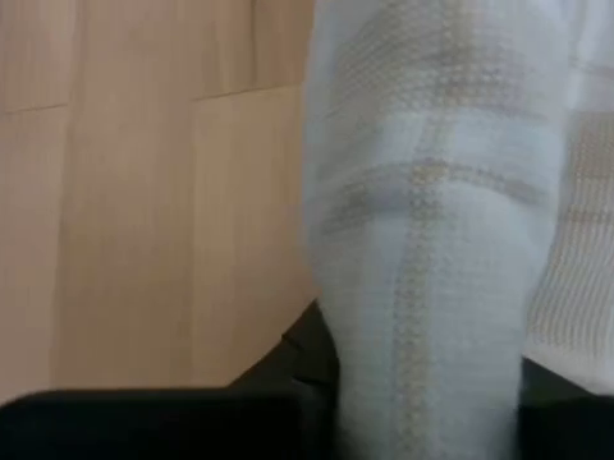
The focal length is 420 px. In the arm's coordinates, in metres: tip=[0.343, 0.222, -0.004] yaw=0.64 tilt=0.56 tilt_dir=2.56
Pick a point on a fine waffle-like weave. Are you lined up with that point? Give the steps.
Fine waffle-like weave: pixel (426, 256)
Spot straight below the gripper: (383, 302)
Offset right in the picture ≈ 0.013 m
Offset up in the picture ≈ 0.007 m
Picture right, in the arm's axes = (cos(yaw), sin(yaw)) = (cos(0.64), sin(0.64)) = (0.802, 0.597)
Picture up, in the arm's axes = (-sin(yaw), cos(yaw)) = (-0.597, 0.802)
Move = offset right × picture right + offset up × picture up = 0.013 × (0.802, 0.597) + 0.007 × (-0.597, 0.802) = (0.006, 0.013) m
Target = tip + move = (0.343, 0.222) + (0.006, 0.013) = (0.349, 0.235) m
Length of the move = √(0.006² + 0.013²) = 0.014 m
Lined up (within 0.02 m)? 0.014 < 0.02, so yes
